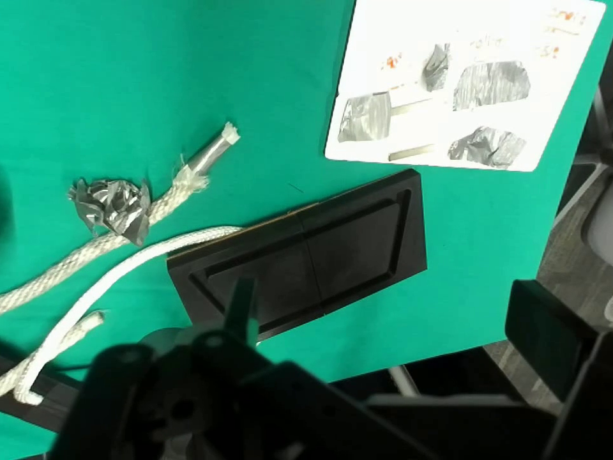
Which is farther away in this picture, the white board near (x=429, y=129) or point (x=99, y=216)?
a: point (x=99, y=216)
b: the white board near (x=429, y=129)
b
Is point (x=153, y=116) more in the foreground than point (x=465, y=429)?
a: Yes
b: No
b
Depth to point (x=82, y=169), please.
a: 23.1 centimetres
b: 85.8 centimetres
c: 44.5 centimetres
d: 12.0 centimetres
c
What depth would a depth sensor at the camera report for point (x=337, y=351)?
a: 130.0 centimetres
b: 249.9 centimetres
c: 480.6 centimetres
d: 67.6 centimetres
d
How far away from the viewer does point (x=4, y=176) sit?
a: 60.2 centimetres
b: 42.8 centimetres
b
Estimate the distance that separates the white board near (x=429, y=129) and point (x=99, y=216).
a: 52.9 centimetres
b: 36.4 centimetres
b
